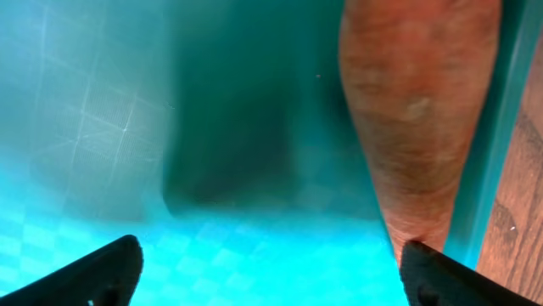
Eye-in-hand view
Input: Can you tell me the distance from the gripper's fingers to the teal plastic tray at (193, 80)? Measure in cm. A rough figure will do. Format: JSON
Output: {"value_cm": 6}
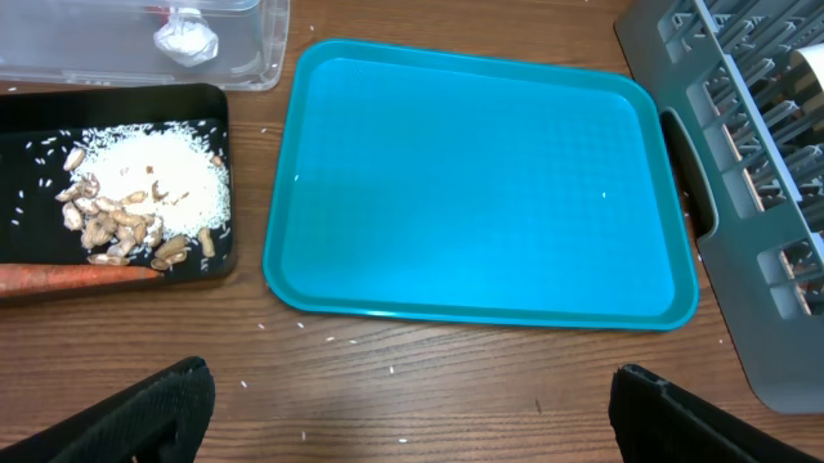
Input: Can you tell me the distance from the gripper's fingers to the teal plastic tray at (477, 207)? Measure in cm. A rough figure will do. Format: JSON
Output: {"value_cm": 33}
